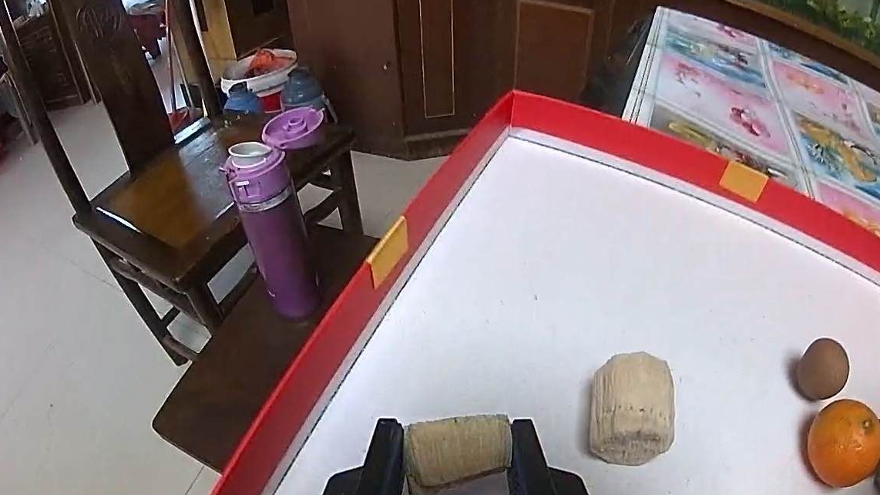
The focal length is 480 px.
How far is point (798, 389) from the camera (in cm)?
15.5
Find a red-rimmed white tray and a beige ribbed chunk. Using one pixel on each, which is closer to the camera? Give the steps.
Red-rimmed white tray: pixel (622, 126), depth ≈ 22.3 cm
Beige ribbed chunk: pixel (455, 452), depth ≈ 10.5 cm
Compare the depths: 10.5 < 22.3
Closer to the camera: beige ribbed chunk
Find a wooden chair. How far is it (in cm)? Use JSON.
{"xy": [182, 204], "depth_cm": 67.6}
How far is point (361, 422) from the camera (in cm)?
14.3
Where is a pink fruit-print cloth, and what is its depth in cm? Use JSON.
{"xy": [844, 128], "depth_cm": 35.6}
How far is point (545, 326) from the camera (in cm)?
16.9
